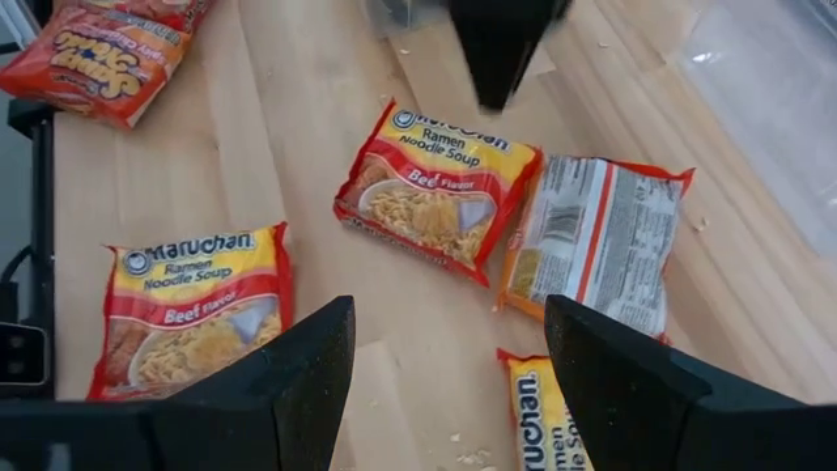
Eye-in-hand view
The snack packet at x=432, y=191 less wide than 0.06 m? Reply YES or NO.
NO

